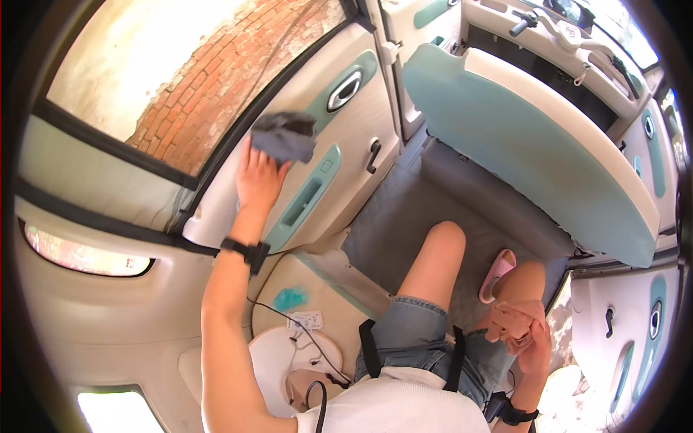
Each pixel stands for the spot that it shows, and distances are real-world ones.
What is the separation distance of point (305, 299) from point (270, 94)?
531 mm

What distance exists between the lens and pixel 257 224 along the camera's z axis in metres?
0.366

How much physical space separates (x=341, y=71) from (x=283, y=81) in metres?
0.137

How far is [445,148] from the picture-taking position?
0.759 metres

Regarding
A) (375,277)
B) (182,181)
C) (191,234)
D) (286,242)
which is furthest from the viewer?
(375,277)

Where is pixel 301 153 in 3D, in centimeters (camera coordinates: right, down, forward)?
(-9.8, -11.2, 39.8)

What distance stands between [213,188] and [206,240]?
4.45 inches

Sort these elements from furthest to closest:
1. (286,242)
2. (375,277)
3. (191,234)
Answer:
(375,277), (286,242), (191,234)

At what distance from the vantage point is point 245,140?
0.341m

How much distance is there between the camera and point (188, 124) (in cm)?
94.0

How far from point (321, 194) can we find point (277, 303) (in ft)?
1.113

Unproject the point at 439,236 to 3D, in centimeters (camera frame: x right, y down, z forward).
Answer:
(20.1, 5.5, 49.5)

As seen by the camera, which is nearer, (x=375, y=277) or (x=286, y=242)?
(x=286, y=242)

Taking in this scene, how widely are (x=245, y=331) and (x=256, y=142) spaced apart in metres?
0.662

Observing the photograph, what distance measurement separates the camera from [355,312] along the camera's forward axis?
0.571m

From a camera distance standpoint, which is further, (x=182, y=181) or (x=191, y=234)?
(x=191, y=234)

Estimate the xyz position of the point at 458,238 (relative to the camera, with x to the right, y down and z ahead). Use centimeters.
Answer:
(24.6, 5.9, 48.6)

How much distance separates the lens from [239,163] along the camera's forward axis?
0.361 metres

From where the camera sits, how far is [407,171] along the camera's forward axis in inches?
40.37

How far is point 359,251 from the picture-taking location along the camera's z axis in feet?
3.300

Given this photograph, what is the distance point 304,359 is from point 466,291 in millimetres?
688

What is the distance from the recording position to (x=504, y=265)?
29.85 inches

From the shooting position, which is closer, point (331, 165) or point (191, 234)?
point (191, 234)
